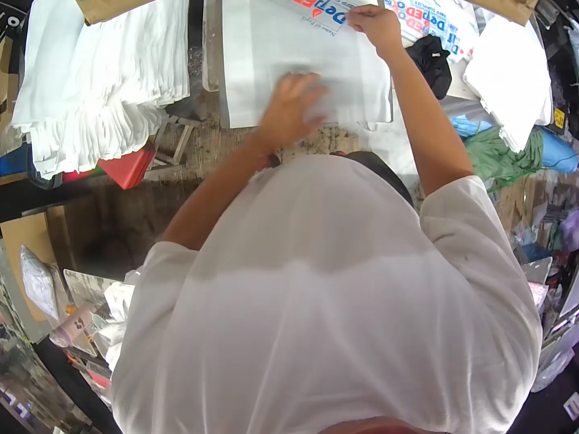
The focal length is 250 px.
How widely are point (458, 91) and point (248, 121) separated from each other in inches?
23.28

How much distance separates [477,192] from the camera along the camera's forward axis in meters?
0.258

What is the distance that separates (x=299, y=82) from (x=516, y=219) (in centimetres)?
207.2

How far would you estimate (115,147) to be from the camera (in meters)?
0.462

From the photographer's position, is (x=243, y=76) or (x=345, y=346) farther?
(x=243, y=76)

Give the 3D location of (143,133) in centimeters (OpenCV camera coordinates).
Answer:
(-38.4, -21.7, 55.6)

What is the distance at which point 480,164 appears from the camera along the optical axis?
123.7cm

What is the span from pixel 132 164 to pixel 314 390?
3.106 ft

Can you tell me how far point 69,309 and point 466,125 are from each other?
7.032 feet

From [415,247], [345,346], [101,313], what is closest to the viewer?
[345,346]

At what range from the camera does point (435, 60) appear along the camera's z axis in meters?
0.494

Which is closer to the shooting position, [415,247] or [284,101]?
[415,247]

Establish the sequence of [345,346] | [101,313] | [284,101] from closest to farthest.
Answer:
1. [345,346]
2. [284,101]
3. [101,313]

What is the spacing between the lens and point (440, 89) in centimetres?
52.9

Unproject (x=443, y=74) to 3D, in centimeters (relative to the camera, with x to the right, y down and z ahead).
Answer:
(42.7, -38.5, 51.3)

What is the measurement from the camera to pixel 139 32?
1.178 feet

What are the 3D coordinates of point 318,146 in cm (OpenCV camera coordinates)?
(15.7, -37.3, 129.7)

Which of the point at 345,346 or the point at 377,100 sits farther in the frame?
the point at 377,100

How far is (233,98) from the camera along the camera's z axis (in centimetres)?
47.4

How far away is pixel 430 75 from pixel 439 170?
40.6 cm

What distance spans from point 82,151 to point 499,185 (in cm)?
207.0

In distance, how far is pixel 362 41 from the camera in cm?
42.0

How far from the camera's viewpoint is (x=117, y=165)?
815 mm
